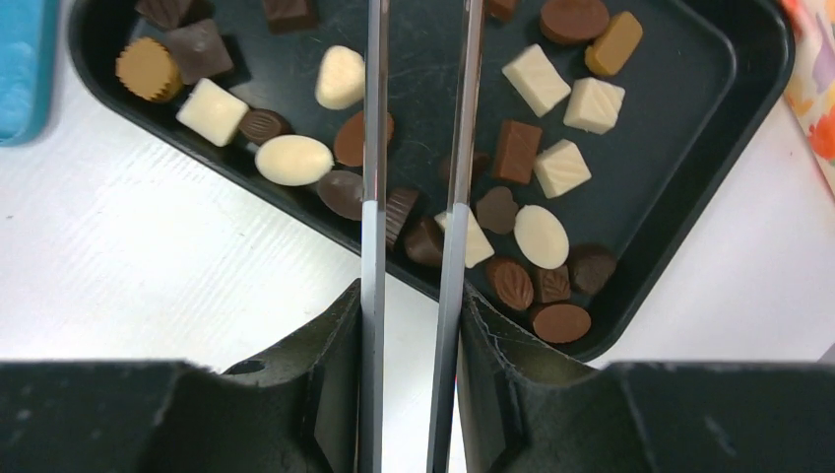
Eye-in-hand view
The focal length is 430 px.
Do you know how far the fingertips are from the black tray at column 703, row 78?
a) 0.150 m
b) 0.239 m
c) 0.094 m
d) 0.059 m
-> b
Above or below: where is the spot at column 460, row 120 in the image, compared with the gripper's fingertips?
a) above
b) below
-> a
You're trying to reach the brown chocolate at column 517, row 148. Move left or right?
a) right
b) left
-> a
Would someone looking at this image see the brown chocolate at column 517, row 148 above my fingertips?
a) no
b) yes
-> b
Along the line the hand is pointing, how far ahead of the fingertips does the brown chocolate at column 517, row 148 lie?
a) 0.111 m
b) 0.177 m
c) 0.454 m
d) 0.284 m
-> a
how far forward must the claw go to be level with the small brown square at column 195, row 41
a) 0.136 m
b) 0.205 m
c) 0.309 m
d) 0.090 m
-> a
